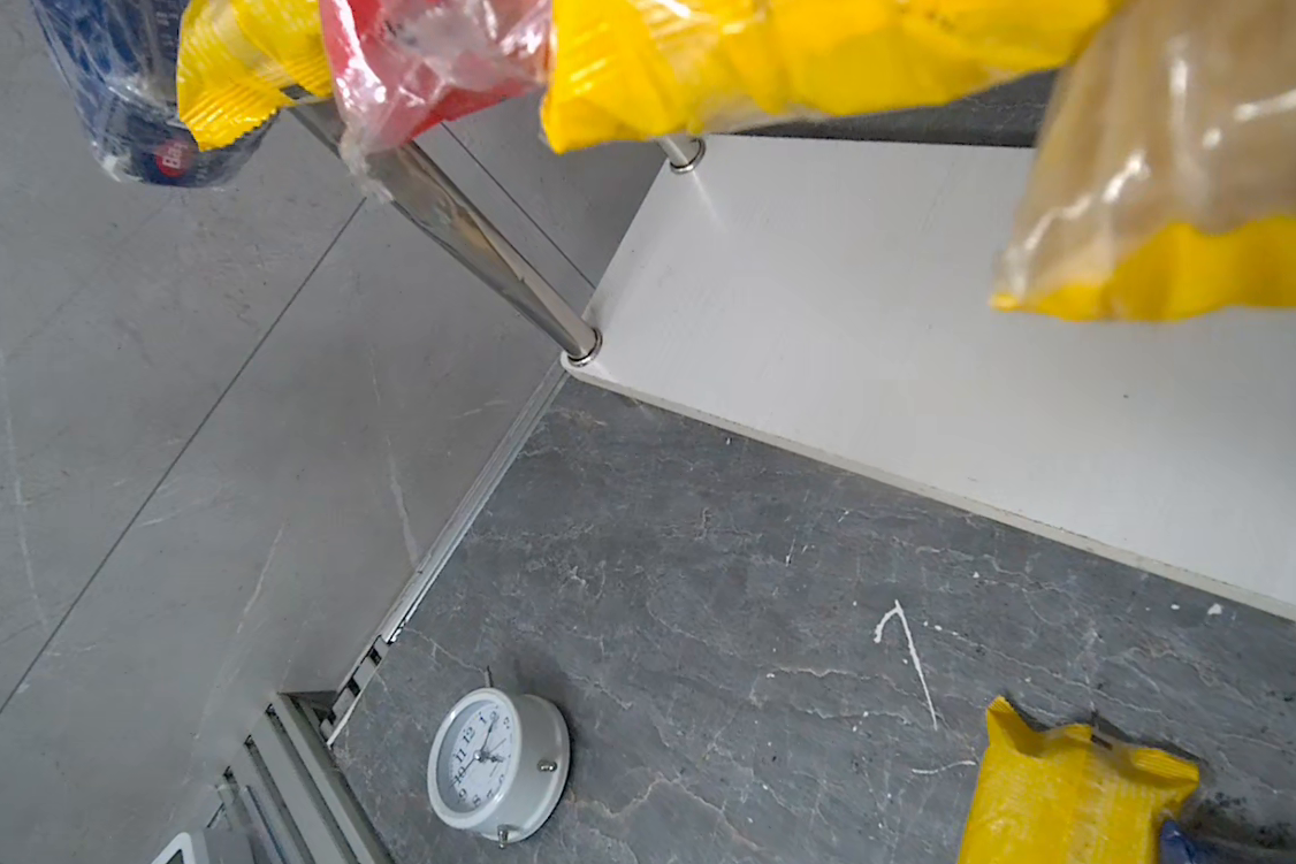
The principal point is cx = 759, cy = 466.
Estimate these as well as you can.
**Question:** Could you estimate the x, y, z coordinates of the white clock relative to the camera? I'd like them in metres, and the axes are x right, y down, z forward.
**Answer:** (-0.138, 0.154, 0.494)

